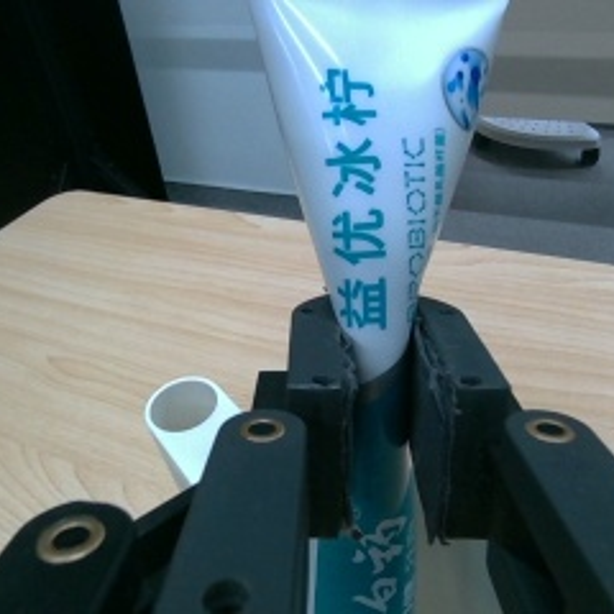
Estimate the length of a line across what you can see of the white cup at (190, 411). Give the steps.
Real size ≈ 2.5 cm
Edges: (164, 454), (208, 383)
Size in the image = √((208 − 164)² + (454 − 383)²) = 84 px
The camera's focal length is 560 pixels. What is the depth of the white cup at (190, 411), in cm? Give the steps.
Depth = focal length × real size ÷ size in the image = 560 × 2.5 ÷ 84 = 16.7 cm
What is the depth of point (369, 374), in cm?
9.1
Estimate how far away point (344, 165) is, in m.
0.080
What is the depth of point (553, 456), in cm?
6.5
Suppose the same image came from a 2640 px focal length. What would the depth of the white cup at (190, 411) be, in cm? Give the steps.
Depth = focal length × real size ÷ size in the image = 2640 × 2.5 ÷ 84 = 78.6 cm
